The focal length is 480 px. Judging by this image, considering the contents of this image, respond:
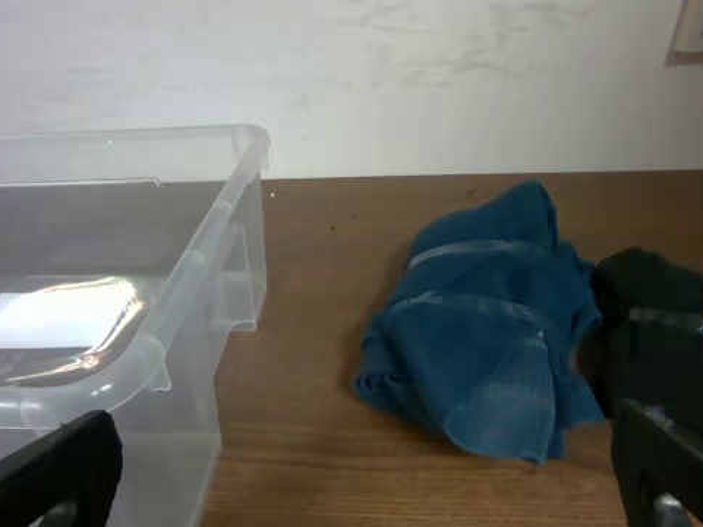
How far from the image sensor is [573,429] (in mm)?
286

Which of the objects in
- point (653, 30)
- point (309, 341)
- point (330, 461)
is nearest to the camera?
point (330, 461)

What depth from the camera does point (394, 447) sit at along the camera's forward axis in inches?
11.04

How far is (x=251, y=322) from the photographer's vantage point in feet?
1.21

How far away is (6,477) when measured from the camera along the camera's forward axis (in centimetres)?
6.5

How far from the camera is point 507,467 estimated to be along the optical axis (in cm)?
26.8

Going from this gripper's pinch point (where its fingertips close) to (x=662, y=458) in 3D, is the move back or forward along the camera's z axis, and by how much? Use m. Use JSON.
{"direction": "back", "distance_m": 0.019}

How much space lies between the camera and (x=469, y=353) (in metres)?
0.27

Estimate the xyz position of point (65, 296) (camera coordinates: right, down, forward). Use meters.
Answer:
(-0.251, 0.029, 0.411)

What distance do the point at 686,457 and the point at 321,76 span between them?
54.1 centimetres

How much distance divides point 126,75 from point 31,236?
0.781 feet

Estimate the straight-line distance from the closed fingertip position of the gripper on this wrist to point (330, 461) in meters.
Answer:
0.20

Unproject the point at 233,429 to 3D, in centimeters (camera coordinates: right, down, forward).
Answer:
(-7.3, 10.3, 29.3)

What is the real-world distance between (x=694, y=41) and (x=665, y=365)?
414 mm

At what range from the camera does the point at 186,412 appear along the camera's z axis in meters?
0.24

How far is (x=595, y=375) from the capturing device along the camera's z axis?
1.034ft

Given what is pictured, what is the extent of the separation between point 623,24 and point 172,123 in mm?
524

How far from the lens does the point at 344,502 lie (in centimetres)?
25.3

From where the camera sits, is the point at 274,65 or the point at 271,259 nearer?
the point at 271,259

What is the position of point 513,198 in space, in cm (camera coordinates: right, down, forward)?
(12.4, -5.0, 36.6)

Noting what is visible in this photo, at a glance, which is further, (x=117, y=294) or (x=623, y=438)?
(x=117, y=294)

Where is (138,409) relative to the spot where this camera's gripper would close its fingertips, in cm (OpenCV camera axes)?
(-8.3, 2.4, 9.3)

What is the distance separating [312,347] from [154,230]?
17.9 centimetres

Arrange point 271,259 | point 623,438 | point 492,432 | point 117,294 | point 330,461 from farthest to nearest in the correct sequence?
point 271,259 > point 117,294 > point 330,461 > point 492,432 > point 623,438

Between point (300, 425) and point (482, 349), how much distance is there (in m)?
0.12

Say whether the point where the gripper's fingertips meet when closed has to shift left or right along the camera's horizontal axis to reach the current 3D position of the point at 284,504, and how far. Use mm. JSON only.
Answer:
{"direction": "left", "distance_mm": 34}

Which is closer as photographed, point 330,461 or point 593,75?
point 330,461
